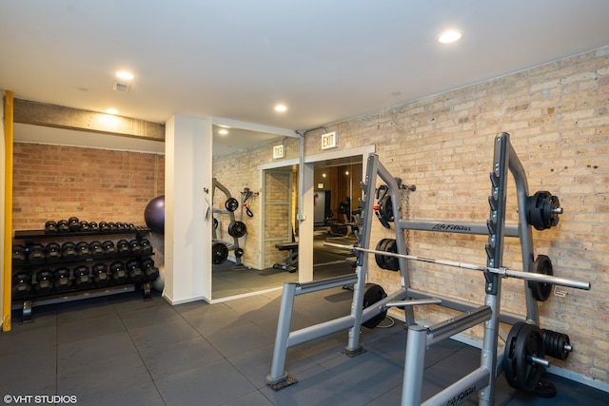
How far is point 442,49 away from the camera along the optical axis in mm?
2303

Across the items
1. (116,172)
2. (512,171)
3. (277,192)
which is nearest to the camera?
(512,171)

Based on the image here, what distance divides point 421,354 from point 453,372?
132cm

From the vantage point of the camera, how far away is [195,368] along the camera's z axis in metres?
2.51

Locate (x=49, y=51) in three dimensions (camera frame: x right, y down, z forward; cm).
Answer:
(-193, -115, 233)

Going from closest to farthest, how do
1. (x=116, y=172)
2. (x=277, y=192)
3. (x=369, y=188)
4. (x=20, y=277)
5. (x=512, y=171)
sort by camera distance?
(x=512, y=171) → (x=369, y=188) → (x=20, y=277) → (x=116, y=172) → (x=277, y=192)

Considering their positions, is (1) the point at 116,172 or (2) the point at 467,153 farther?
(1) the point at 116,172

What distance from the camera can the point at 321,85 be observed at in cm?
300

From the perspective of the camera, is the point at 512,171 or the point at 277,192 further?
the point at 277,192

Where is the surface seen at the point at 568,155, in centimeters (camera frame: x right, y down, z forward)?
(205, -37, 239)

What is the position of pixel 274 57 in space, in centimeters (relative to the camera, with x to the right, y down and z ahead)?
(-24, -115, 243)

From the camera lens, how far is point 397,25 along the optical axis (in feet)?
6.53

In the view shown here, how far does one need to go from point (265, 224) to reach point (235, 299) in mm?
1972

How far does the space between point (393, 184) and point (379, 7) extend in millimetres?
1688

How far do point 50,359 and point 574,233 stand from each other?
4368 mm

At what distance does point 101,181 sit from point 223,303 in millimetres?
3037

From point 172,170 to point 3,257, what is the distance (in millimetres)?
1889

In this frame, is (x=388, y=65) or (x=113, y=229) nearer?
(x=388, y=65)

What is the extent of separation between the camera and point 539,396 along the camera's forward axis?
219 cm

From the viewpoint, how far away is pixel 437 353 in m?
2.84

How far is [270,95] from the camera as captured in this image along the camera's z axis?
3.29m

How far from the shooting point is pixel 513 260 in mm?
2686

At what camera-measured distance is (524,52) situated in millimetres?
2338
